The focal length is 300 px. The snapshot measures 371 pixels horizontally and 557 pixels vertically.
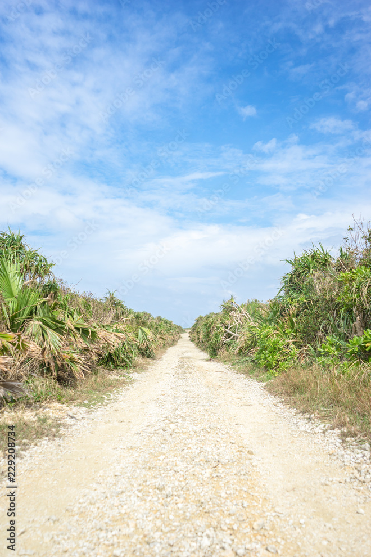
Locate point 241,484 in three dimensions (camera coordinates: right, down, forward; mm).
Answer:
(604, 2209, 3203)

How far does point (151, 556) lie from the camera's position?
2.27 m

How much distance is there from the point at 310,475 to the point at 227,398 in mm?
3850

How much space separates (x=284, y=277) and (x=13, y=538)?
426 inches

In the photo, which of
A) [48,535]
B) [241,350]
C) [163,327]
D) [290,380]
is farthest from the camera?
[163,327]

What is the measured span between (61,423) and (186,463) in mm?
2646

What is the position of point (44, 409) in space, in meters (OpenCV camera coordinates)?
(-2.67, 2.49, 5.70)

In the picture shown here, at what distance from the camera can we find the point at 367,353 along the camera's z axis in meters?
5.98

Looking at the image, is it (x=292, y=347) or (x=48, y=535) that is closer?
(x=48, y=535)

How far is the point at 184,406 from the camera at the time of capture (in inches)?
249

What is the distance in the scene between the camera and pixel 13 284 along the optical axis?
682cm

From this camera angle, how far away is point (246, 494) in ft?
9.88

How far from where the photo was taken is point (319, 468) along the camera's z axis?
3.53 m

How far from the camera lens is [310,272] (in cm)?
1063

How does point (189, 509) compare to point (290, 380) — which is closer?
point (189, 509)

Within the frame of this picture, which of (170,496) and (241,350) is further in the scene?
(241,350)

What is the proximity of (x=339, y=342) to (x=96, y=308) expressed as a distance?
848 cm

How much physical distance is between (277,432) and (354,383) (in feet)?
5.25

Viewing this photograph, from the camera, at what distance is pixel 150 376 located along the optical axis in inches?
437

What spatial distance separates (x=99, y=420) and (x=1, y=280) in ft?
12.4

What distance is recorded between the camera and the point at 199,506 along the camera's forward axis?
2841 millimetres

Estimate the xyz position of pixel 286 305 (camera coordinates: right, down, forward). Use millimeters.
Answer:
(3688, 998, 10951)

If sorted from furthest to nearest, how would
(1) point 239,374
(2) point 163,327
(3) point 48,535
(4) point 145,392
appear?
(2) point 163,327 → (1) point 239,374 → (4) point 145,392 → (3) point 48,535
